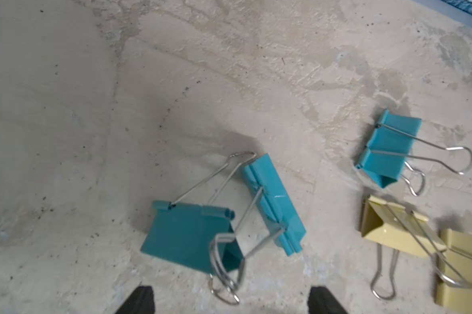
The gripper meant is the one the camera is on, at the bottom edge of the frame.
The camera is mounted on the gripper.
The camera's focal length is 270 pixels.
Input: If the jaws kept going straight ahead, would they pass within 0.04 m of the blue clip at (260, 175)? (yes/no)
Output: Yes
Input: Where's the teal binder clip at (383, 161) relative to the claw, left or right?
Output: right
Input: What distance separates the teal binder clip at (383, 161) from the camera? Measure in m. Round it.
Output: 0.18
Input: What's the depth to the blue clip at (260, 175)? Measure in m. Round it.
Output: 0.14
